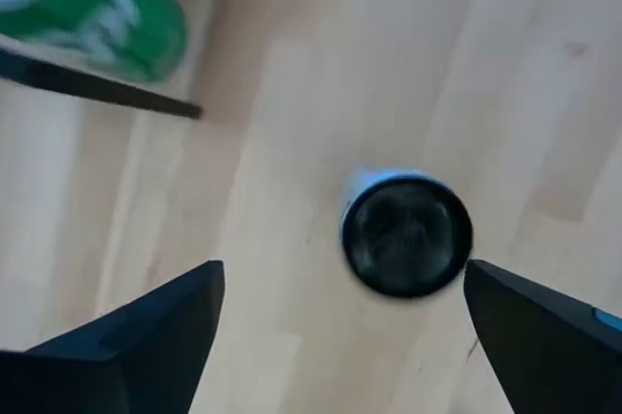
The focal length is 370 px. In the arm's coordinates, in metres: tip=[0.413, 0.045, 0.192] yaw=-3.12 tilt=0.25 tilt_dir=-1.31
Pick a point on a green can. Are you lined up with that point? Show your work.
Green can: pixel (126, 33)
Spot straight below the gripper: (333, 208)
Error right in the picture ≈ -0.105 m
Error up in the picture ≈ 0.099 m
Picture right, in the arm's axes = (cos(yaw), sin(yaw)) = (cos(-3.12), sin(-3.12)) = (-1.000, -0.022)
Picture up, in the arm's axes = (-sin(yaw), cos(yaw)) = (0.022, -1.000)
Move = error right × picture right + error up × picture up = -0.105 × (-1.000, -0.022) + 0.099 × (0.022, -1.000) = (0.107, -0.097) m
Goal = tip + move = (0.413, 0.045) + (0.107, -0.097) = (0.520, -0.052) m
Distance to move = √(0.107² + (-0.097)²) = 0.144 m
Lined up (within 0.02 m)? 0.144 ≥ 0.02, so no
